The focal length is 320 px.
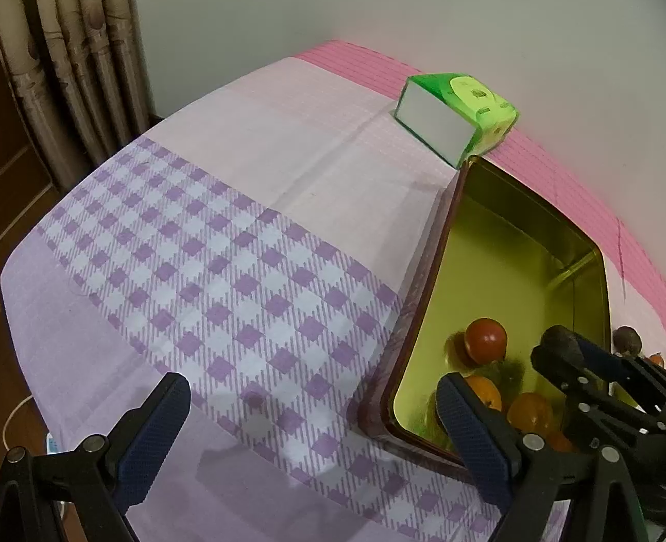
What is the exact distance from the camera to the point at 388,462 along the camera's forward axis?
164 mm

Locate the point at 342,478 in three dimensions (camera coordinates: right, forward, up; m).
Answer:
(0.007, 0.155, -0.119)

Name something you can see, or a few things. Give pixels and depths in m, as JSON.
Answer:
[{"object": "tray", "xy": [424, 297], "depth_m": 0.168}]

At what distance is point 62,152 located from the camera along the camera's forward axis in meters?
0.651

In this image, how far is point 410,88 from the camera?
0.293 meters

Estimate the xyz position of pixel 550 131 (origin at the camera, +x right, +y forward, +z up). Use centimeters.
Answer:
(34.5, 37.7, 22.2)

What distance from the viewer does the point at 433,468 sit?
165 millimetres

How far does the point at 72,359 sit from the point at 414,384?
0.746 ft

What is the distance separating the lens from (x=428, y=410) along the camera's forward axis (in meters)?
0.183

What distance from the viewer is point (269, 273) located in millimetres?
208

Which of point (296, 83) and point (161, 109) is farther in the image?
point (161, 109)

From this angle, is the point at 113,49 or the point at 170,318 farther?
the point at 113,49

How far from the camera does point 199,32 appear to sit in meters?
0.561

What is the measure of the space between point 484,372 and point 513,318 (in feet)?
0.190

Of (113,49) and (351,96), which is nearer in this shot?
(351,96)

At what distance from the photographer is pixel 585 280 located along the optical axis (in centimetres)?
24.7

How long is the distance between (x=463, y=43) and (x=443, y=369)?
1.516 ft

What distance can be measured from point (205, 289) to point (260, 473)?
119 millimetres
